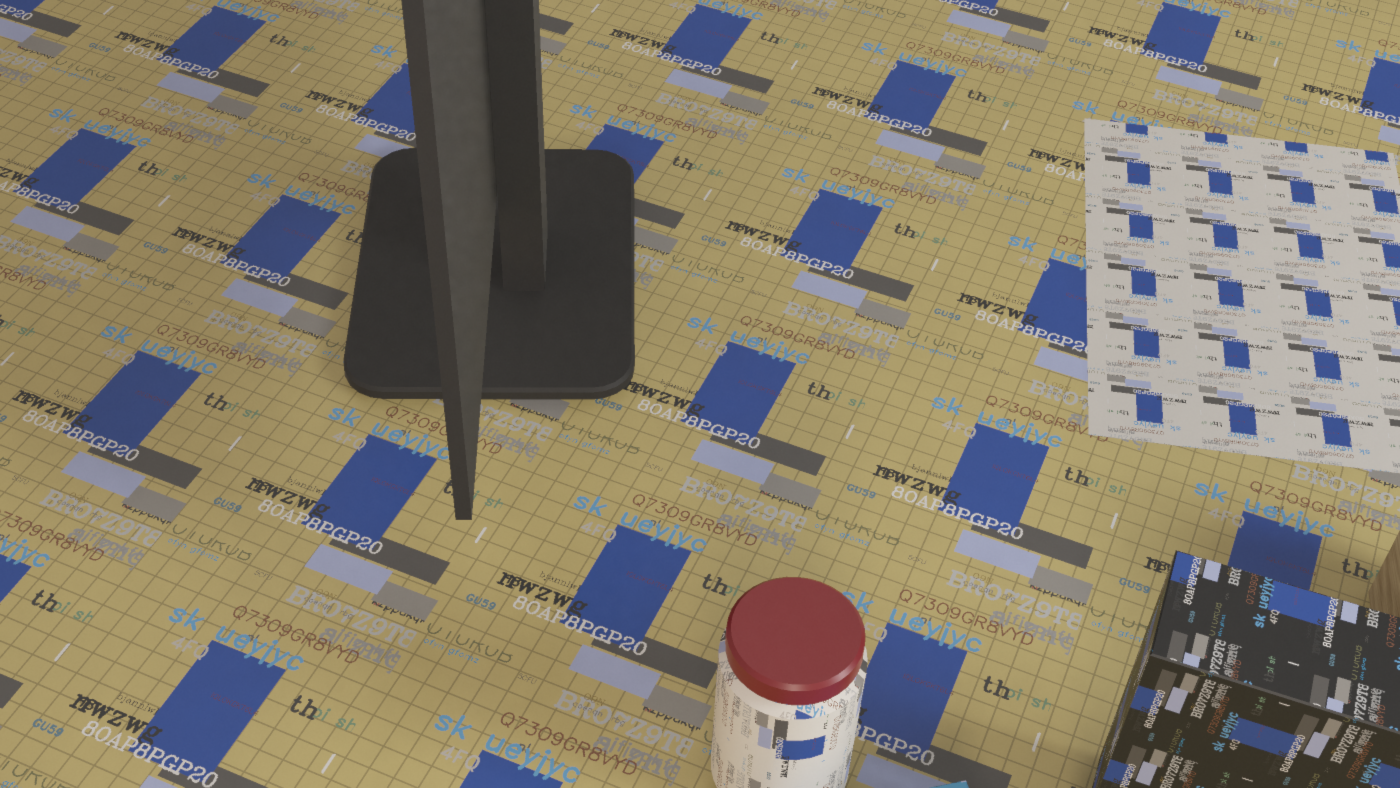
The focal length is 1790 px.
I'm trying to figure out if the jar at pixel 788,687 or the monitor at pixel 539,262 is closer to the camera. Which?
the jar

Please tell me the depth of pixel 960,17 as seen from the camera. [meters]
1.313 m

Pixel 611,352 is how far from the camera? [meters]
1.052 m

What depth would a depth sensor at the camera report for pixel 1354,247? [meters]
1.153 m

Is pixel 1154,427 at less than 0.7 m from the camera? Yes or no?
no

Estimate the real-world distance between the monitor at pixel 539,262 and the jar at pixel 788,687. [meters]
0.386 m

